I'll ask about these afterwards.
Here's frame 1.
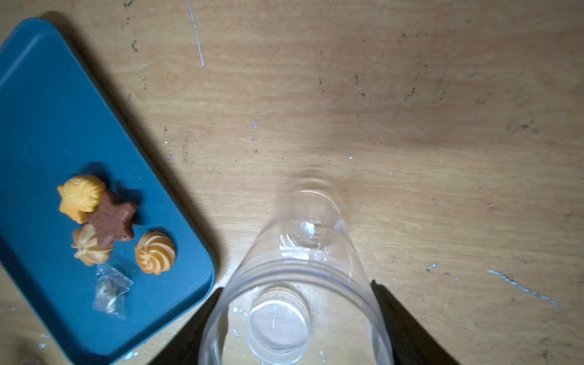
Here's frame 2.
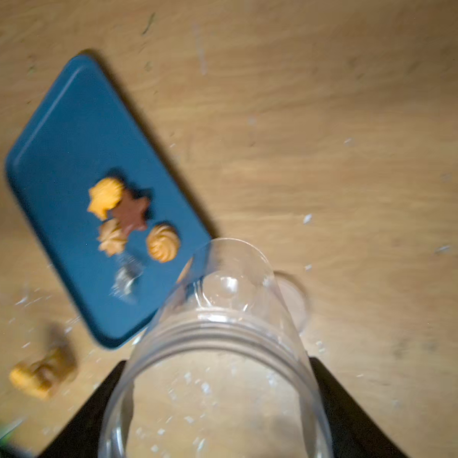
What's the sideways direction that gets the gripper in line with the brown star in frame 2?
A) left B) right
A)
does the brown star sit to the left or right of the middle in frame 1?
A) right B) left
B)
